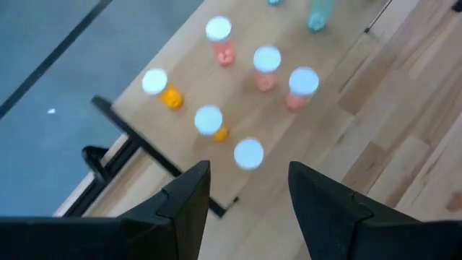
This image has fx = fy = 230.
### depth from camera for the white cap located at [249, 152]
8.3 in

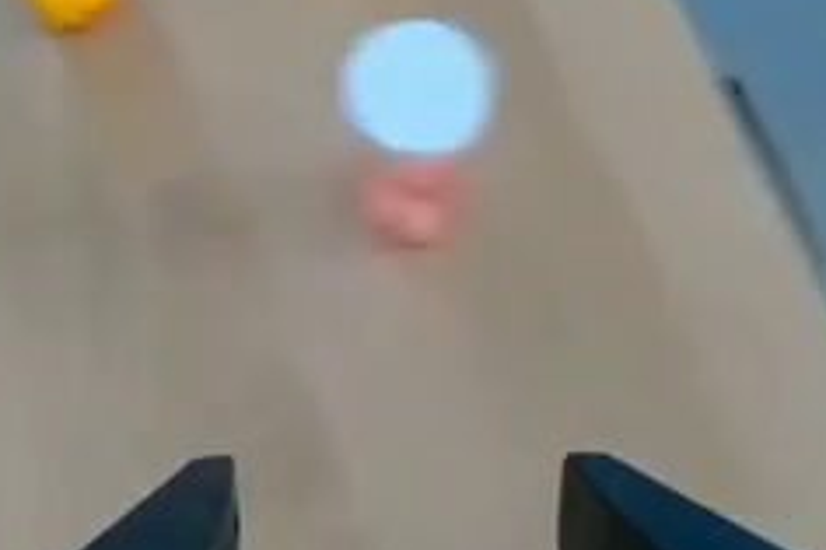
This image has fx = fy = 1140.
### depth from camera for the white cap located at [414, 71]
8.1 in

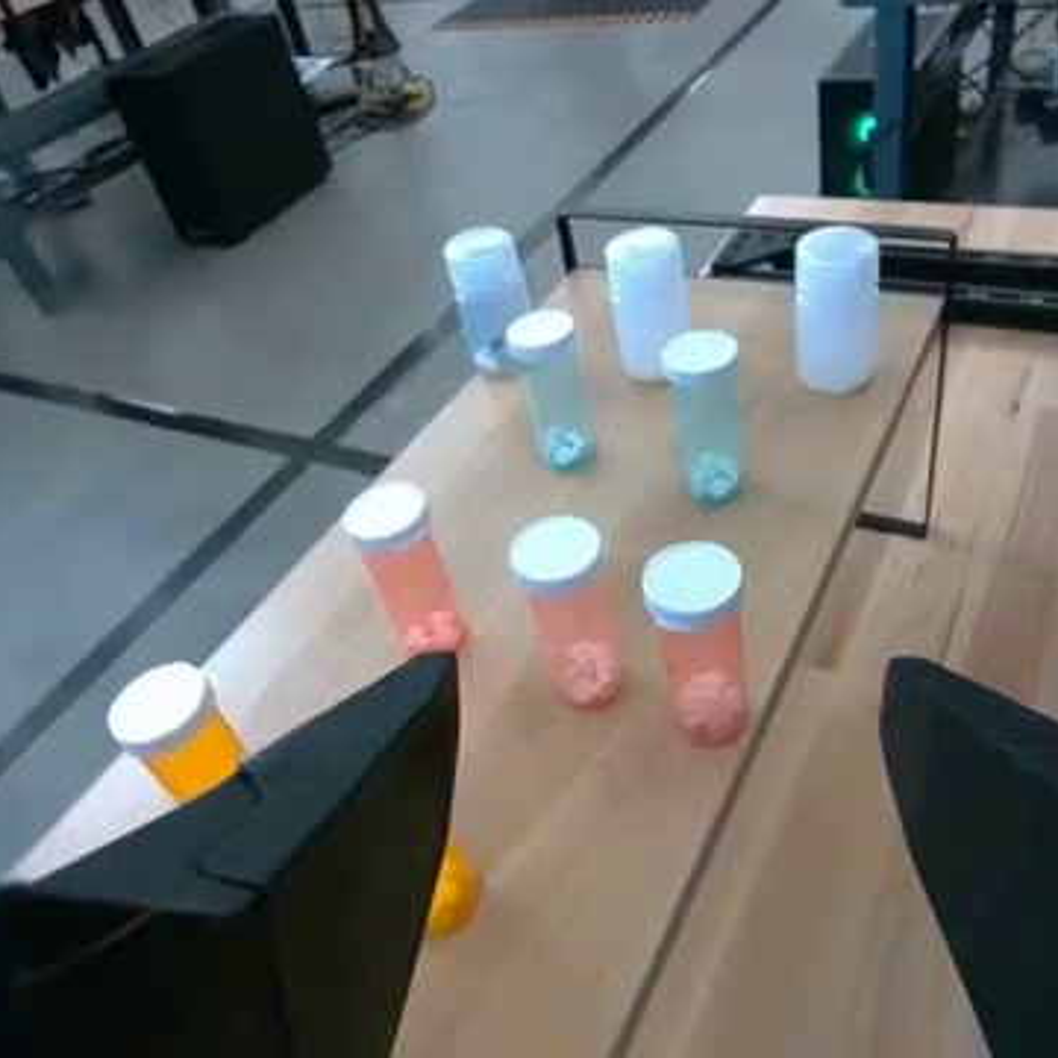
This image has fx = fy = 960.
### depth from camera for the white-capped orange pill bottle located at [168, 724]
9.7 in

